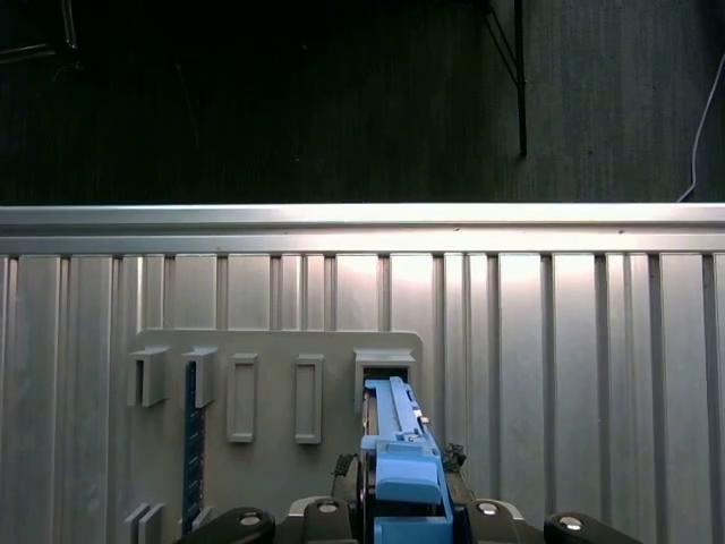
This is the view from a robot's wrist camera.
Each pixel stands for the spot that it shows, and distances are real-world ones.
how far away is pixel (x=212, y=144) from pixel (x=242, y=325) ~902 mm.
For this image, determine the depth of pixel (x=216, y=410). ~312 mm.
Tell me the distance from the viewpoint to pixel (x=417, y=486). ~122 mm.
What's the camera depth reading for pixel (x=282, y=315)? ~321 mm.
Between pixel (x=544, y=294) and pixel (x=212, y=144), which is nearer the lens? Pixel (x=544, y=294).
Give me the range from the camera to pixel (x=337, y=210). ~323 mm.
Judging from the image, how far is pixel (x=216, y=410) from pixel (x=417, y=486)? ~226 mm.
Range to pixel (x=242, y=325)? ~320 mm.
